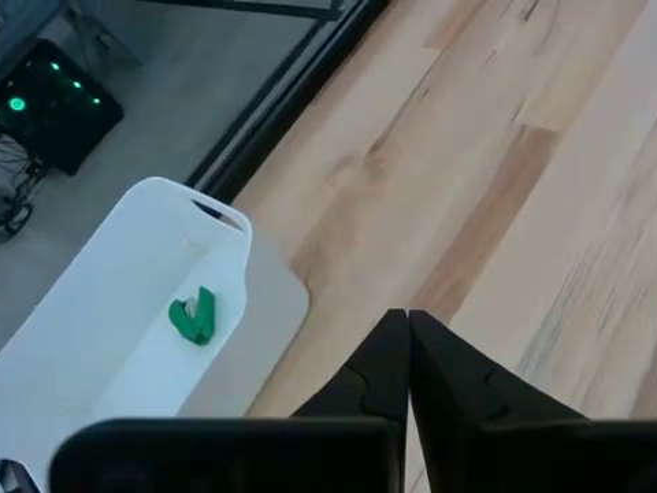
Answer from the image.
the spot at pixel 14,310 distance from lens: 2.14 m
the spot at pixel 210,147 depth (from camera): 2.07 m
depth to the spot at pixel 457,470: 0.07 m
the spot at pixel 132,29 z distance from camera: 3.14 m
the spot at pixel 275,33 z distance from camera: 2.29 m
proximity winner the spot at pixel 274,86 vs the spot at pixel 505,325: The spot at pixel 505,325
